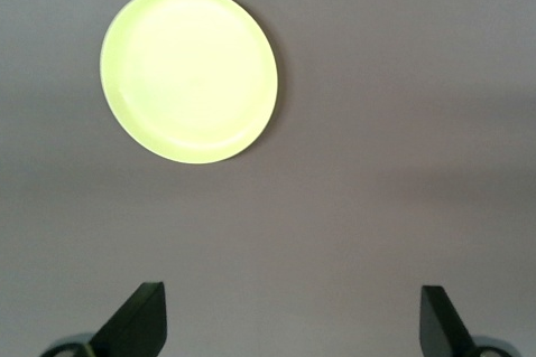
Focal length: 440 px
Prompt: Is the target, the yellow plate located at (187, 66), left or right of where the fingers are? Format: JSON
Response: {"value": "left"}

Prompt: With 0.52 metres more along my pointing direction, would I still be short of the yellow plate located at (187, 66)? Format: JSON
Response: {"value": false}

